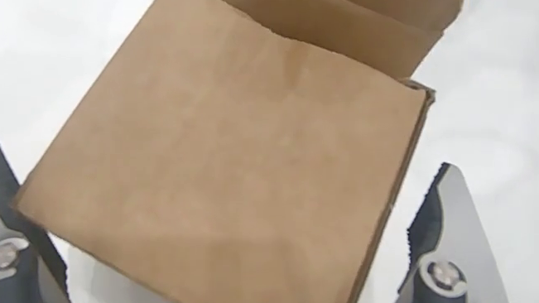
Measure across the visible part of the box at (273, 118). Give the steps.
Physical span ≈ 8.8 cm
Edge pixels: (126, 38), (398, 186)
Span in the image = sqrt((398 - 126)^2 + (186 - 38)^2) = 310 px
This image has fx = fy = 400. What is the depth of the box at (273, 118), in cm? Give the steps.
Depth = focal length * physical span / span in the image = 400 * 8.8 / 310 = 11.4 cm
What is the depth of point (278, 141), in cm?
11.0
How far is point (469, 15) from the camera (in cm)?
25.8
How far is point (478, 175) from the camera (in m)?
0.200
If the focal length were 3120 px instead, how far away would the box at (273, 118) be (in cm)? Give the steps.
Depth = focal length * physical span / span in the image = 3120 * 8.8 / 310 = 88.6 cm
